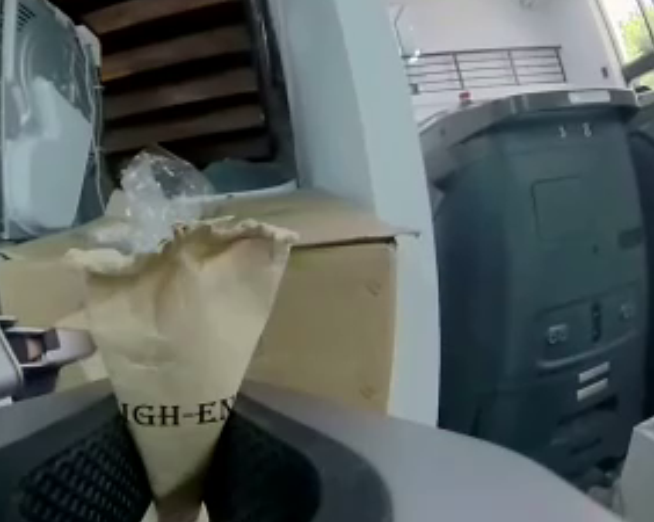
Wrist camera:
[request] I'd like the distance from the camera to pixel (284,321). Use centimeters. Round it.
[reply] It's roughly 37 cm from the lens.
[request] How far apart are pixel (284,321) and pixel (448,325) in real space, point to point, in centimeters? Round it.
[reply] About 61 cm apart.
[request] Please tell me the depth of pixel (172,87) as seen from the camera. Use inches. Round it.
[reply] 67 in.
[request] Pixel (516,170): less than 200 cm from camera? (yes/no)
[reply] Yes.
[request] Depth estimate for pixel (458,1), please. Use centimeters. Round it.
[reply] 350 cm from the camera.
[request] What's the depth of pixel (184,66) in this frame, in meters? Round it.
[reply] Somewhere near 1.59 m.
